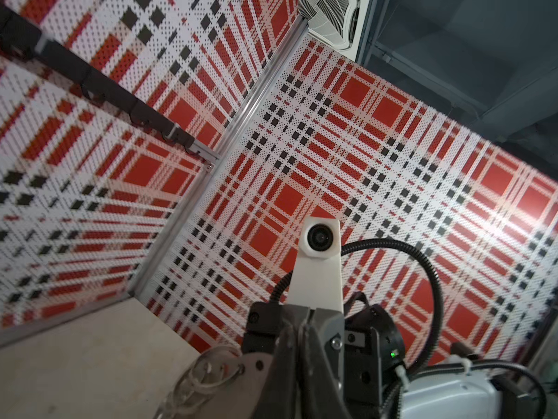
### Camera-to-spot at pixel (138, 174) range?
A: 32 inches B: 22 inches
B: 22 inches

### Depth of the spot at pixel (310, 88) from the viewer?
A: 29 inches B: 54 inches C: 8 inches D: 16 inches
A: 29 inches

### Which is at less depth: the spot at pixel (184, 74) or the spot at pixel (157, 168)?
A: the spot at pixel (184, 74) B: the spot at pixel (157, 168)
A: the spot at pixel (184, 74)

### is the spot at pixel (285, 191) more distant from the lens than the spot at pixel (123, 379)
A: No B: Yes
B: Yes

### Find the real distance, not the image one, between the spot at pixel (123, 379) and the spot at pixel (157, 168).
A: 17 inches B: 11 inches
A: 17 inches

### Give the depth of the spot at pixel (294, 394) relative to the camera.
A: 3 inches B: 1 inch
A: 3 inches

